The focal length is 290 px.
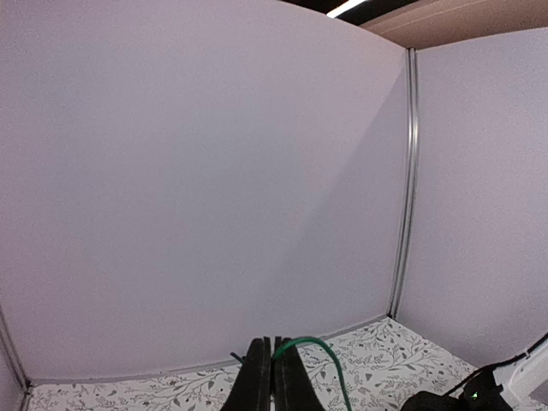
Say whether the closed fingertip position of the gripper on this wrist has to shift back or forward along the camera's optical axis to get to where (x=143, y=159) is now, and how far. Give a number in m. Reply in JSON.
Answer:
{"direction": "forward", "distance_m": 0.464}

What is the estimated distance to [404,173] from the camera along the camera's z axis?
35.14 inches

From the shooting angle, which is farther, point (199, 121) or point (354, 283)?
point (354, 283)

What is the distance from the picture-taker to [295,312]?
0.78 m

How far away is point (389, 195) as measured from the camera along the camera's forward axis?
2.867 feet

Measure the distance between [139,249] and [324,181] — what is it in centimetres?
48.3

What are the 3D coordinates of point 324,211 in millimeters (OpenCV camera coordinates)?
(140, 25, 768)

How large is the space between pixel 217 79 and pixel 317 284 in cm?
59.7

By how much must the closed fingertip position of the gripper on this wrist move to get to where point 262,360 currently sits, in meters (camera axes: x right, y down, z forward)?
(-0.003, -0.006, -0.017)

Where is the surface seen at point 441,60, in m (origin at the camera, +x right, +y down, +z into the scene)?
(0.541, -0.448, 0.746)

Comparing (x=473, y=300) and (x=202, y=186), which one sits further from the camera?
(x=473, y=300)

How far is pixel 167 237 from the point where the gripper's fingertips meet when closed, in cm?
55.8

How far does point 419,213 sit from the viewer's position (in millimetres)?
881

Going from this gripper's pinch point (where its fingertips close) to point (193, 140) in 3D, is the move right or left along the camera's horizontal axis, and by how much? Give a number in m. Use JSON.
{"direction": "left", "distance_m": 0.164}

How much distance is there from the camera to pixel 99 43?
1.543ft

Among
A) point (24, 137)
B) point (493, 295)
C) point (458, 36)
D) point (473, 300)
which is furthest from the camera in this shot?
point (458, 36)

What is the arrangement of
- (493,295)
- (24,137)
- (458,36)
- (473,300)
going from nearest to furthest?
(24,137), (493,295), (473,300), (458,36)

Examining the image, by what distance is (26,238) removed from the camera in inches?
18.28

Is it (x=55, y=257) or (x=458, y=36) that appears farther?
(x=458, y=36)

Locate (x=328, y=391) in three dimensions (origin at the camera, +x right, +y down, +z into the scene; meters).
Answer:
(0.136, 0.452, 0.585)

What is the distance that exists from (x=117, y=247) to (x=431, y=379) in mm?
825

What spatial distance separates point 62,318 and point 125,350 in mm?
171

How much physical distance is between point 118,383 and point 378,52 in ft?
3.80

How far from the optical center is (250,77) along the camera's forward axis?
2.056 feet

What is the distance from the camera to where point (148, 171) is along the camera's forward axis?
56.6cm

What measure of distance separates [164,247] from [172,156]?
0.20 metres

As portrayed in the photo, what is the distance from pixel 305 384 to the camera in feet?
0.21
